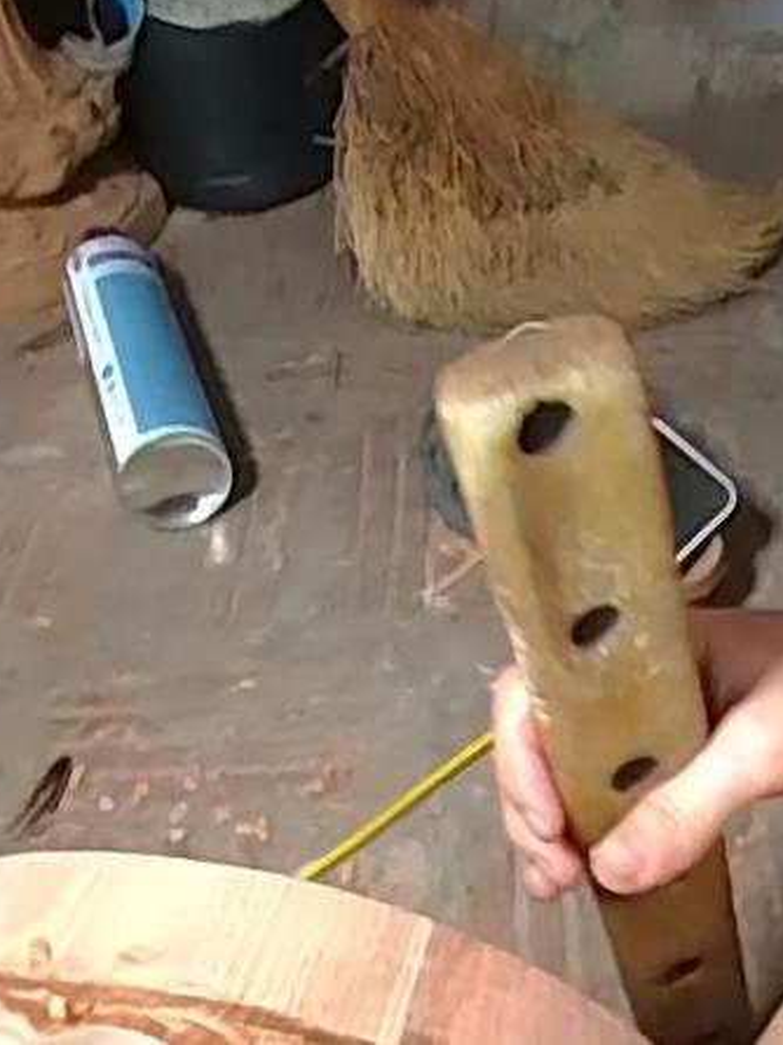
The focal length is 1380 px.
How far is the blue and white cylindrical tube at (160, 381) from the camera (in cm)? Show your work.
Endpoints: (95, 235), (191, 528)
Actual span ≈ 19.4 cm
Span in pixels = √((191 - 95)² + (528 - 235)²) = 308 px
Depth = focal length · actual span / span in pixels = 1380 · 19.4 / 308 = 86.9 cm
